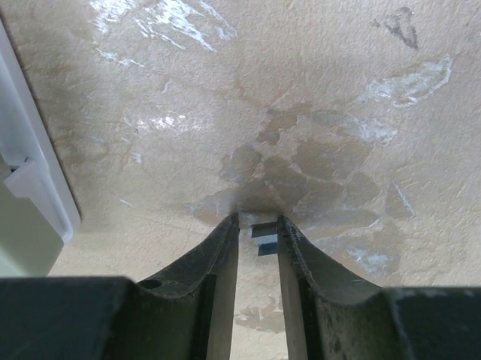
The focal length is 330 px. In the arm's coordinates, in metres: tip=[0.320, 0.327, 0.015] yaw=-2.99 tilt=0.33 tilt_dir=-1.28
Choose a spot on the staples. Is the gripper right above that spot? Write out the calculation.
Staples: pixel (264, 238)
Going straight down, the gripper lands at: (256, 237)
Offset right in the picture ≈ 0.004 m
Offset up in the picture ≈ -0.001 m
Picture right, in the arm's axes = (cos(yaw), sin(yaw)) = (cos(-2.99), sin(-2.99)) = (-0.989, -0.151)
Picture up, in the arm's axes = (-sin(yaw), cos(yaw)) = (0.151, -0.989)
Move = offset right · picture right + offset up · picture up = 0.004 · (-0.989, -0.151) + (-0.001) · (0.151, -0.989) = (-0.004, 0.000) m
New position = tip + move = (0.320, 0.327) + (-0.004, 0.000) = (0.316, 0.327) m
Distance to move = √((-0.004)² + 0.000²) = 0.004 m
Lined up (within 0.02 m)? 0.004 < 0.02, so yes
